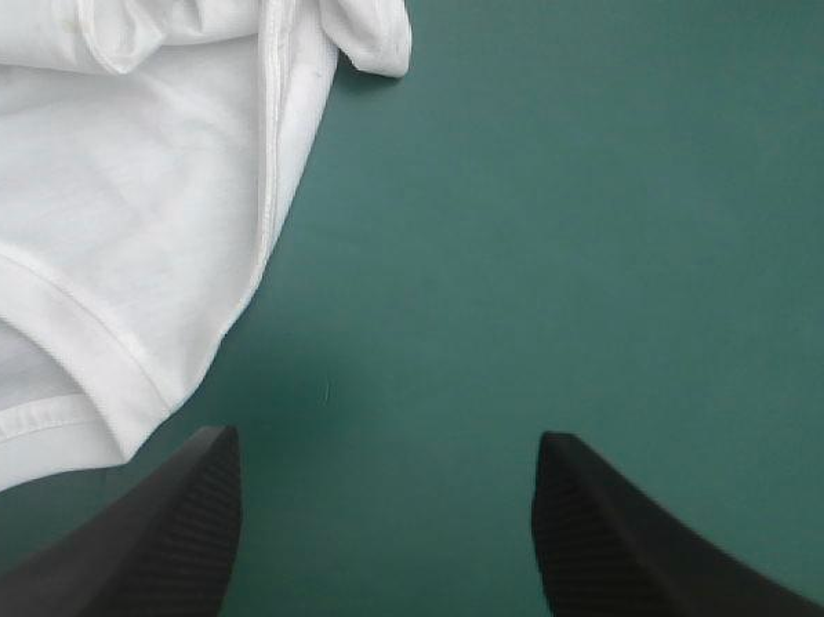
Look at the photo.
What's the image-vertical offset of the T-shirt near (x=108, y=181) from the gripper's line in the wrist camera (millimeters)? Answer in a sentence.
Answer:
You need 25 mm up.
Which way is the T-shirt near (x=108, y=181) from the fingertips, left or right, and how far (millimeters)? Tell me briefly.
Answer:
Roughly 101 mm to the left for the T-shirt near (x=108, y=181).
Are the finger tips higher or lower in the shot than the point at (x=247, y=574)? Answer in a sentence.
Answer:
In the shot, the finger tips appear higher than the point at (x=247, y=574).
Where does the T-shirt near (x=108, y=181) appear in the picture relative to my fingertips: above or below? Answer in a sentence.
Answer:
In the picture, the T-shirt near (x=108, y=181) is above the fingertips.
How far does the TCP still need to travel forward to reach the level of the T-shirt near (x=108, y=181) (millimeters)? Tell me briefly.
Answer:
Looks like 147 mm.
